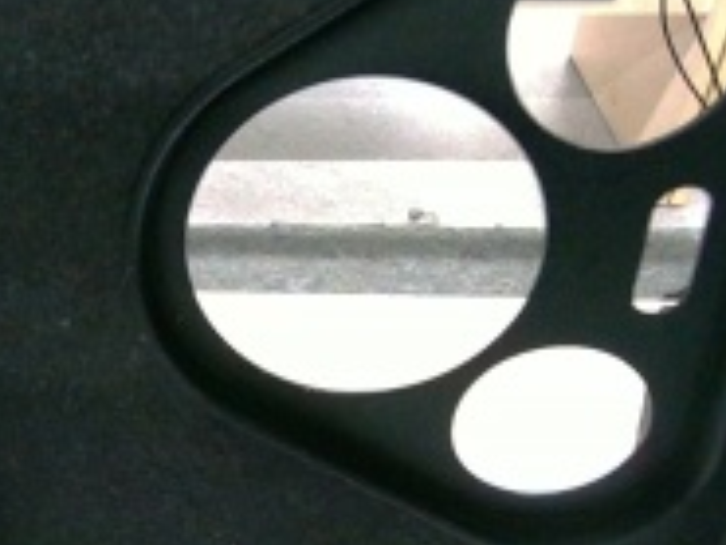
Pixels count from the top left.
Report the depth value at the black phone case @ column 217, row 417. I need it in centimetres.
About 6.6cm
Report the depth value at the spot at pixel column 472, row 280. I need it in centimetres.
About 137.3cm
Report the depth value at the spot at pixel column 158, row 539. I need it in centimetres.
About 7.0cm
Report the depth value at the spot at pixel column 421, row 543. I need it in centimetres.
About 7.4cm
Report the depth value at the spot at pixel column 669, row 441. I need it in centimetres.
About 7.5cm
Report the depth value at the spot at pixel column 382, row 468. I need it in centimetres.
About 7.2cm
